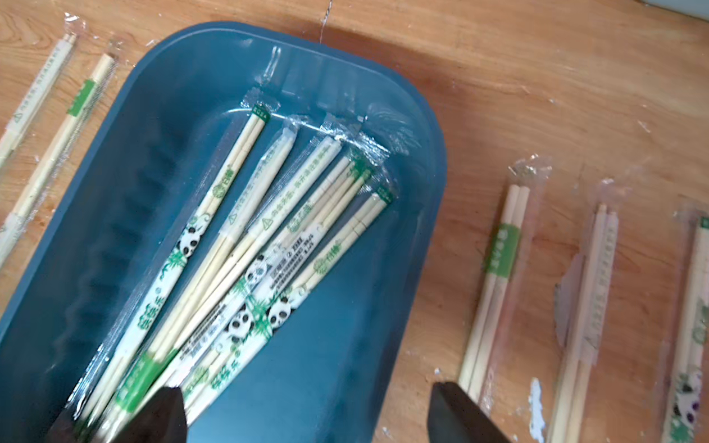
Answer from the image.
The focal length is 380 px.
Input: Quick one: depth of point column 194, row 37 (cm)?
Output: around 18.3cm
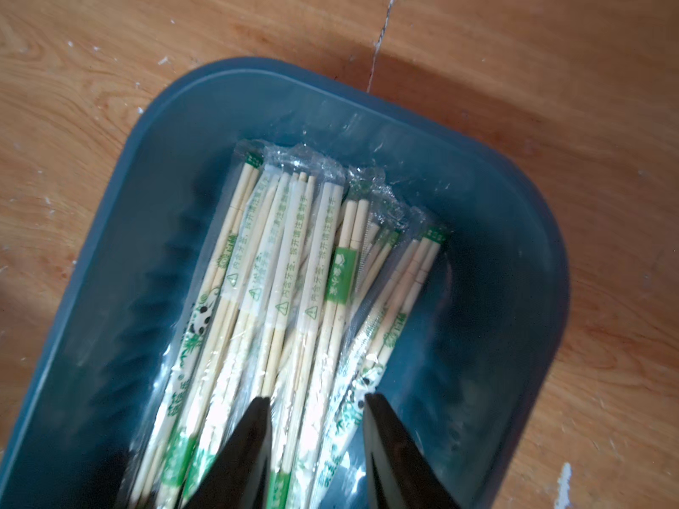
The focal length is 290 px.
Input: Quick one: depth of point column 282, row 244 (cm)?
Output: around 15.7cm
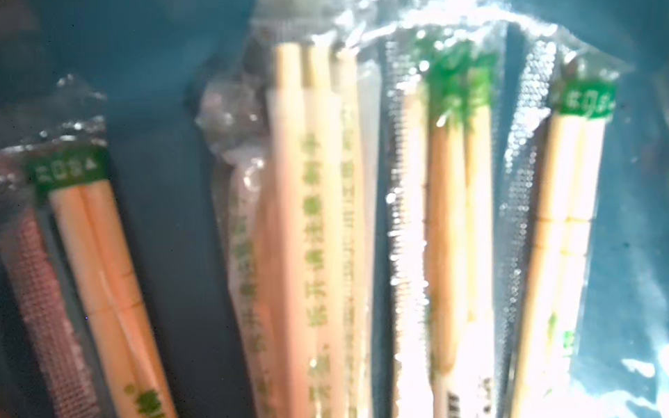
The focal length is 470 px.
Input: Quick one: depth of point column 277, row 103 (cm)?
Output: around 8.5cm
